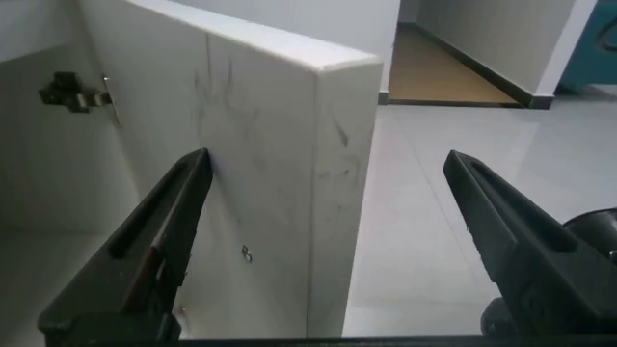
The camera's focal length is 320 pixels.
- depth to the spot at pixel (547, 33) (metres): 1.45
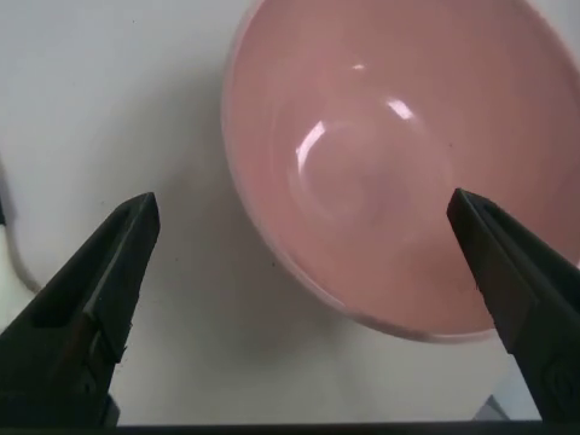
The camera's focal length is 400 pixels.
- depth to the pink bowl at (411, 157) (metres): 0.20
